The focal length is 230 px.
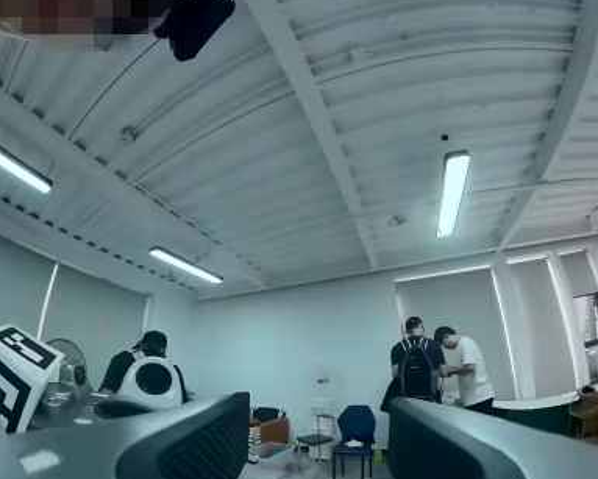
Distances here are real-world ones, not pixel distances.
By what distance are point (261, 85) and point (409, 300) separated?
3.153m

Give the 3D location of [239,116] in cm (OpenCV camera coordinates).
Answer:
(-40.9, -84.8, 156.6)

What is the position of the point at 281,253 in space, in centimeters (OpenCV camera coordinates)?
(-24.2, 19.2, 331.0)

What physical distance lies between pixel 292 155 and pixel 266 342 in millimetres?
2951

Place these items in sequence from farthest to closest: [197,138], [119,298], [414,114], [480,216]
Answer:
1. [119,298]
2. [480,216]
3. [197,138]
4. [414,114]

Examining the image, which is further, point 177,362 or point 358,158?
point 177,362

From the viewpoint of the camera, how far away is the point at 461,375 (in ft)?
5.540

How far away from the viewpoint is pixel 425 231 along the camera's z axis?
277.4cm

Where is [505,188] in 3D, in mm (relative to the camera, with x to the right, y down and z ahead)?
(2003, -602, 1858)

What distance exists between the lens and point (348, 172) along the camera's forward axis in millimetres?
1843

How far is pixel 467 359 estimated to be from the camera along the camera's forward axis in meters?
1.685

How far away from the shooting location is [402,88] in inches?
52.25

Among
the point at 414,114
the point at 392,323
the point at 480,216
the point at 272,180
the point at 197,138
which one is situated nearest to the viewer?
the point at 414,114

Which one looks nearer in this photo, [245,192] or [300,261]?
[245,192]

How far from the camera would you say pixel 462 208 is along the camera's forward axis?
91.00 inches

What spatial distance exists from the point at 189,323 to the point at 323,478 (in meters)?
3.734

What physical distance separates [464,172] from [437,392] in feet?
5.810

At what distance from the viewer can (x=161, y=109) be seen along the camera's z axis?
145.4 cm

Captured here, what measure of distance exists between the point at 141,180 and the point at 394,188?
91.91 inches

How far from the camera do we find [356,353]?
2.966 m

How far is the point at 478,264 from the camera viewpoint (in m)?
2.893

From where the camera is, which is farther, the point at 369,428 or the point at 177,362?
the point at 177,362

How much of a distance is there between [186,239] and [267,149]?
1.524 meters
